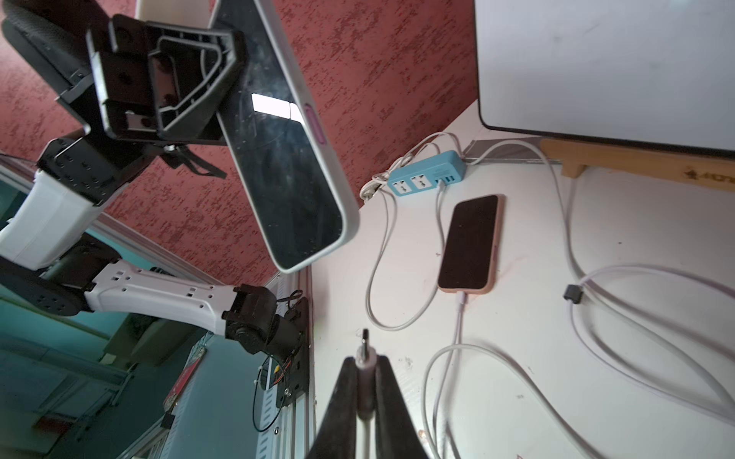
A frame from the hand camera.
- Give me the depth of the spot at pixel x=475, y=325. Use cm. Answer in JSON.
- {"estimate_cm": 30.8}
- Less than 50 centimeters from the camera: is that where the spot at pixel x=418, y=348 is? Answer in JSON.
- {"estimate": true}
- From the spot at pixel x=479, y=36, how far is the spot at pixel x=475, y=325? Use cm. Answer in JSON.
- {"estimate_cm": 38.2}
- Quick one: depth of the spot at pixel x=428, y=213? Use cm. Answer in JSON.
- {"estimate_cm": 48.8}
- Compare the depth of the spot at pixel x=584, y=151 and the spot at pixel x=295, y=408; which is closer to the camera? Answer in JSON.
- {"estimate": "spot at pixel x=584, y=151"}
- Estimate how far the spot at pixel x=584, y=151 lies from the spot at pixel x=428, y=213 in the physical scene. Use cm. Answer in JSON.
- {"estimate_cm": 24.5}
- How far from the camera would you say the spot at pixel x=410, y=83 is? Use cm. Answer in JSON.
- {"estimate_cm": 63.1}
